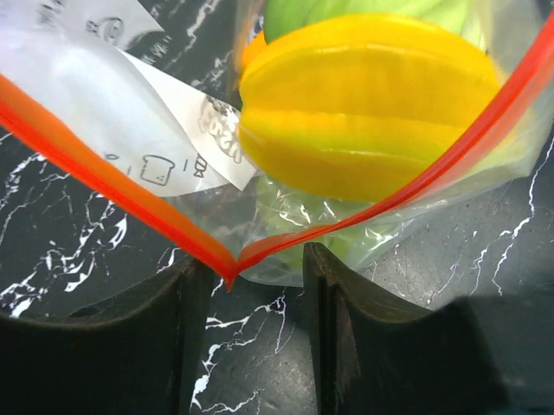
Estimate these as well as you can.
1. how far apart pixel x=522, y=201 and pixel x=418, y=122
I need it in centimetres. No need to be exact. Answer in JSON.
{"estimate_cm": 20}
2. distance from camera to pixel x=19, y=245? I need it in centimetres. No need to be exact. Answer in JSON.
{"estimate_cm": 30}
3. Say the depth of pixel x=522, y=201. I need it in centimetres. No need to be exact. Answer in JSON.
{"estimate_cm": 24}
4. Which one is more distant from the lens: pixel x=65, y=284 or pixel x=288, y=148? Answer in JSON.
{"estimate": "pixel x=65, y=284"}
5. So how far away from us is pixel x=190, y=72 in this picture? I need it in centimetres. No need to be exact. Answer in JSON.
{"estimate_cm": 31}
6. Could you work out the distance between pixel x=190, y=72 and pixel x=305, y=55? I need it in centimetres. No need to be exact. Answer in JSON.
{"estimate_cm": 24}
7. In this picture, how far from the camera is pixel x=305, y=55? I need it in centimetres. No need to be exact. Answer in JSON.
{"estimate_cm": 10}
